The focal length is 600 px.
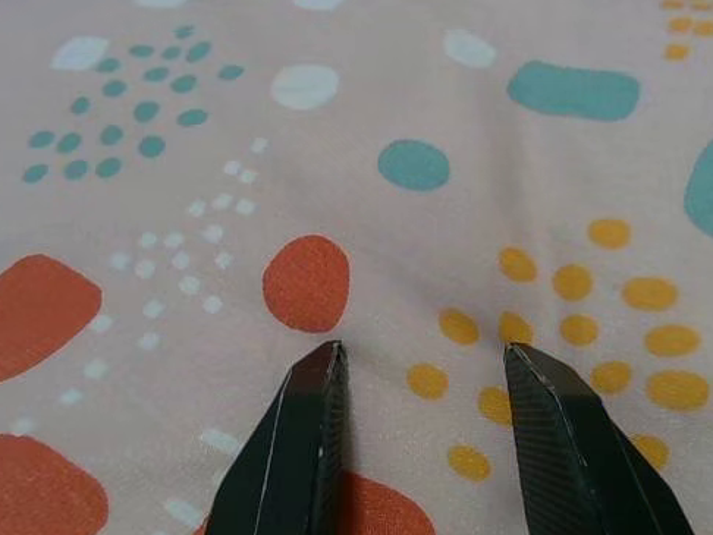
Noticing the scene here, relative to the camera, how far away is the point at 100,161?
152mm

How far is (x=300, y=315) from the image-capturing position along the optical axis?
0.387 feet

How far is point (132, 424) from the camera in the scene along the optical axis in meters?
0.107

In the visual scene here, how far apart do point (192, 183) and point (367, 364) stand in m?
0.060

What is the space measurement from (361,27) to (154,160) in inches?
2.62

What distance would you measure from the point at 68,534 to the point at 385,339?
63mm

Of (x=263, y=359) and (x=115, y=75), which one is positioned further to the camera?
(x=115, y=75)

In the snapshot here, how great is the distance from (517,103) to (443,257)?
0.152ft

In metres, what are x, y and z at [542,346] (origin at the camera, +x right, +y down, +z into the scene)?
(0.036, 0.015, 0.112)

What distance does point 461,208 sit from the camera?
12.5cm

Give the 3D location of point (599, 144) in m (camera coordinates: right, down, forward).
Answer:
(0.054, -0.027, 0.130)

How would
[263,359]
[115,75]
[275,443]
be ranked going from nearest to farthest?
[275,443], [263,359], [115,75]

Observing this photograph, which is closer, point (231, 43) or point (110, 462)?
point (110, 462)

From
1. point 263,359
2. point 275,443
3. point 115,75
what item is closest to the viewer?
point 275,443

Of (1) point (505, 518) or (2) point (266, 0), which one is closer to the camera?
(1) point (505, 518)

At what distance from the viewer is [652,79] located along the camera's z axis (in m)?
0.138

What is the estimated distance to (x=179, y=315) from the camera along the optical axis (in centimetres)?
12.0

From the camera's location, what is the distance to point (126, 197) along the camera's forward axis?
13.9cm

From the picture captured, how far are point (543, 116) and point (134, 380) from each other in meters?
0.104

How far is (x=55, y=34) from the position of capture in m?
0.185

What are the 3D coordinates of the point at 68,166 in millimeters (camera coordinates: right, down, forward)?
(-72, -25, 152)

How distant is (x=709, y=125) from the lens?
0.130 metres
